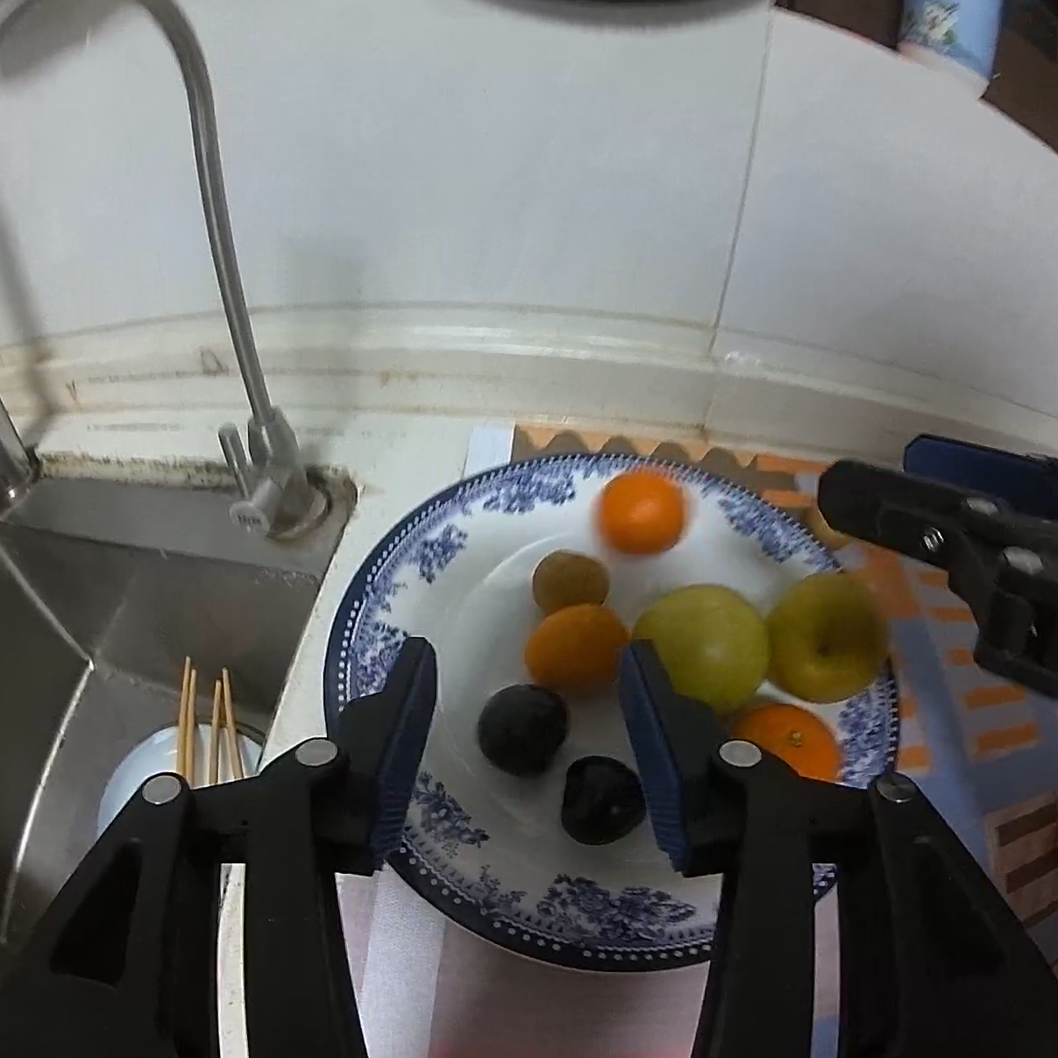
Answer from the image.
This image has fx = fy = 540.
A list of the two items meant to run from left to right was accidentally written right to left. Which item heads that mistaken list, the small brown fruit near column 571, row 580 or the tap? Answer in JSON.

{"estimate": "the small brown fruit"}

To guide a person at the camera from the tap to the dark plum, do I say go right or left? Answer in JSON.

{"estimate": "right"}

